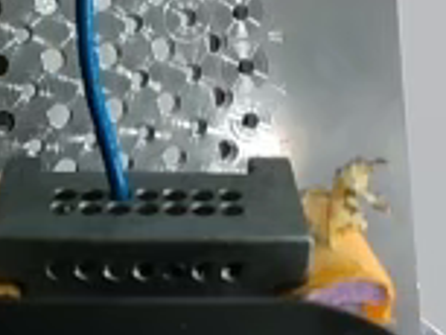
How far does the spot at (260, 254) lie from the point of view of this shot in inches? Leave out the unit. 4.6
What depth would a depth sensor at the camera report for the spot at (231, 211) in inches? Leave out the unit. 4.9
From the camera's point of view, is the black connector at pixel (138, 228) more than 3 inches away? yes
Need to know if the spot at (120, 266) is further from the camera than the spot at (383, 56). no
Which of the spot at (275, 143) and the spot at (89, 260) is the camera farther from? spot at (275, 143)
